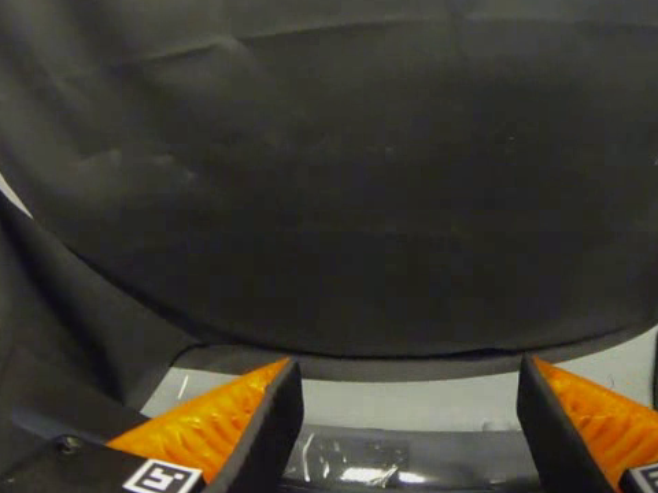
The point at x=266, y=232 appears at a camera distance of 79 centimeters.
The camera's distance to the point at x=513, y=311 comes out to 84 centimeters.
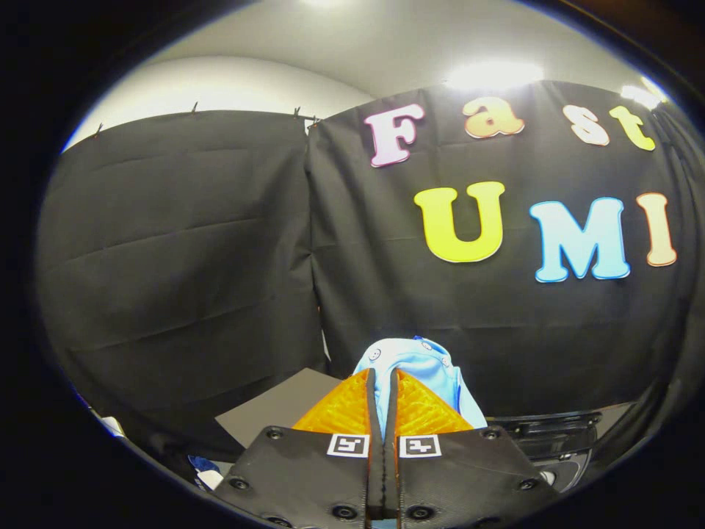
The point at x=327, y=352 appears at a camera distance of 105 centimeters.
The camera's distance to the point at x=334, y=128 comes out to 99 centimeters.
